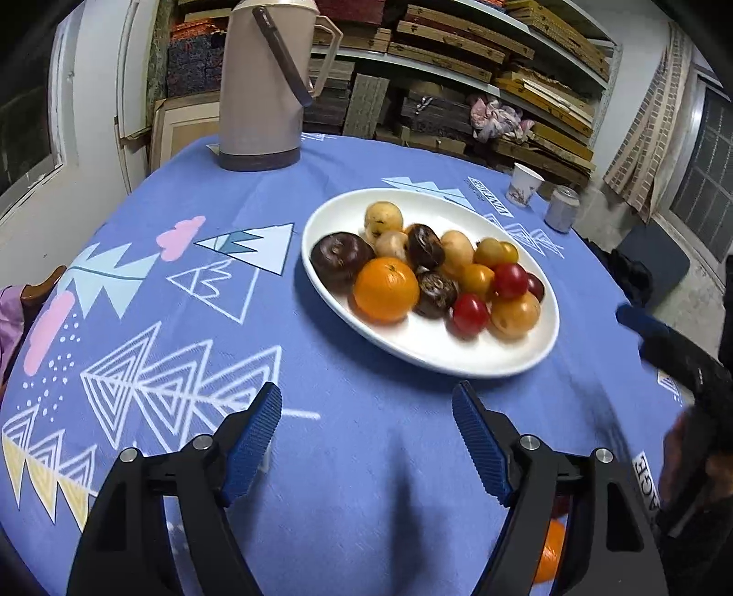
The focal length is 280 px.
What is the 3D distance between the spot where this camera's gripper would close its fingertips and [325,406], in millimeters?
53

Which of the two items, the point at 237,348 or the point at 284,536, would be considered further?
the point at 237,348

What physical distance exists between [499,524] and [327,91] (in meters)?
1.52

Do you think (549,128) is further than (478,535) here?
Yes

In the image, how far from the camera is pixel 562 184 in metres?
1.29

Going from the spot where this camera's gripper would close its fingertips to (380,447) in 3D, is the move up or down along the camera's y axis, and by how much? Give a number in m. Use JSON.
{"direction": "down", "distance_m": 0.047}

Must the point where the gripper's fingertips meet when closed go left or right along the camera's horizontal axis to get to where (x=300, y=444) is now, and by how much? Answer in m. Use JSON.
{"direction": "left", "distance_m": 0.039}

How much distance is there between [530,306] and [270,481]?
230 mm

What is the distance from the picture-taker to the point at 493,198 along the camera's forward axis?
50.5 cm

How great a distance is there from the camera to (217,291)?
21.4 centimetres

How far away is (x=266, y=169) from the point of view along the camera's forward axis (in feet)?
1.33

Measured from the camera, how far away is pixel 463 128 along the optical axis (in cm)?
116.1

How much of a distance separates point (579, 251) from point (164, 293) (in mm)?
660

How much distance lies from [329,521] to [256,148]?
481 millimetres

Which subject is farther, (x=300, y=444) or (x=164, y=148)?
(x=164, y=148)

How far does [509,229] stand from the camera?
0.41 metres

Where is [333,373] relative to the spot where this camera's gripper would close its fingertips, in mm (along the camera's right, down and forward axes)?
(-23, 7, 57)

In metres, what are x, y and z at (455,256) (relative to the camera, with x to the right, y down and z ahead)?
(0.081, -0.052, 0.248)

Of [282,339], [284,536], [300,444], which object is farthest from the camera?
[282,339]

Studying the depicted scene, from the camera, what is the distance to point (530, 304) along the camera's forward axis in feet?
0.69

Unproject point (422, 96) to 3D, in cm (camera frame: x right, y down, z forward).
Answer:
(26.7, -105.8, 106.8)

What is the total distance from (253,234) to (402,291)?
0.18m

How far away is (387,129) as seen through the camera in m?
1.36

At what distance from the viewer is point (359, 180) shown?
415 mm

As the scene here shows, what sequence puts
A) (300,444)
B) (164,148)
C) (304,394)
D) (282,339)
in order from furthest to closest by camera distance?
(164,148), (282,339), (304,394), (300,444)

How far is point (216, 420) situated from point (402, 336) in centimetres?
14.3

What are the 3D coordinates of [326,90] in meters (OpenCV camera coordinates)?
(-0.198, -1.057, 1.029)
